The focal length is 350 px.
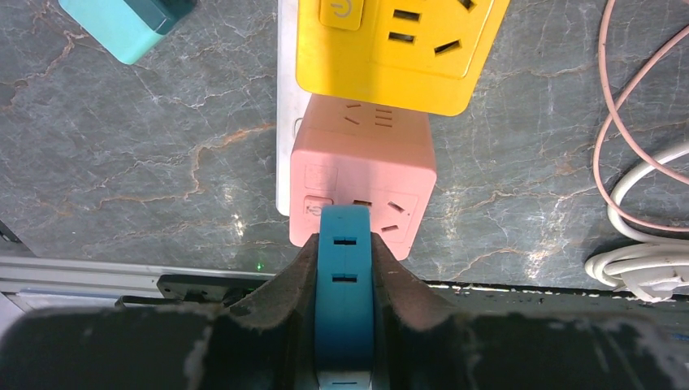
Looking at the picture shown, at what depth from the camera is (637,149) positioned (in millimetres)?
191

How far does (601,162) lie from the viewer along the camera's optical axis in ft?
0.754

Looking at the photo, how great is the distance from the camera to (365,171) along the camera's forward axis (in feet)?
0.457

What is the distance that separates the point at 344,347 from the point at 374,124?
0.306 ft

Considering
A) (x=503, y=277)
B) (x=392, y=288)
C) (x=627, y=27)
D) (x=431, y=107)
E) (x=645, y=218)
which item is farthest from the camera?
(x=503, y=277)

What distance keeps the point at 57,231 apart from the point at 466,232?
14.77 inches

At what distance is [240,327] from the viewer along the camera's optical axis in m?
0.041

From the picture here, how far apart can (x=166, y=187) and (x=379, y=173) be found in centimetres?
21.0

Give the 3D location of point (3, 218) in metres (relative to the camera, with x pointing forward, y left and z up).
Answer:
(0.324, 0.322, -0.021)

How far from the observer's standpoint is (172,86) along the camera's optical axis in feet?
0.719

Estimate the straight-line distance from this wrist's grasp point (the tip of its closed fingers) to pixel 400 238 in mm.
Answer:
27

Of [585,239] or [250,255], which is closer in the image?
[585,239]

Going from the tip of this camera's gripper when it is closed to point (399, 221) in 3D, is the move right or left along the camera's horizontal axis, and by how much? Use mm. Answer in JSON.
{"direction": "right", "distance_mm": 23}

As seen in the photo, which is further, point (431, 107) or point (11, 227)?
point (11, 227)

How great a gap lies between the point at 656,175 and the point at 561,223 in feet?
0.215

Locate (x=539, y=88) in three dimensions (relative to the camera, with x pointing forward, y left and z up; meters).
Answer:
(0.201, -0.109, 0.062)

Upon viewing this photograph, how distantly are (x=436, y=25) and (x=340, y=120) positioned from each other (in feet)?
0.200

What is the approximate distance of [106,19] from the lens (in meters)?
0.169

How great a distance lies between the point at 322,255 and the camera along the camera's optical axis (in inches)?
4.49

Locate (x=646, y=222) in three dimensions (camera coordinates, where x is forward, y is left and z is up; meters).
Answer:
(0.251, -0.213, -0.019)

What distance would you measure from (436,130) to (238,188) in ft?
0.508

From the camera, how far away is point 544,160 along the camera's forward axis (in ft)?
0.764

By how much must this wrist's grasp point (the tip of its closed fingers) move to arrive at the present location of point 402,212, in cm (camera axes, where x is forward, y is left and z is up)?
(0.1, -2.4, 1.2)

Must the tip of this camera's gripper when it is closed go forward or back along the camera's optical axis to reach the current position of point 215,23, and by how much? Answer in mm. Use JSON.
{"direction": "forward", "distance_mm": 42}

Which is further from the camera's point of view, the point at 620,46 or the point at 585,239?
the point at 585,239

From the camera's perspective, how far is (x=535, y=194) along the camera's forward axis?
252 mm

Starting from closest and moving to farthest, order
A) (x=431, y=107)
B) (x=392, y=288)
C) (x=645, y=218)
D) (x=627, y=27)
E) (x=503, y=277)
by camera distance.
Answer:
(x=392, y=288), (x=431, y=107), (x=627, y=27), (x=645, y=218), (x=503, y=277)
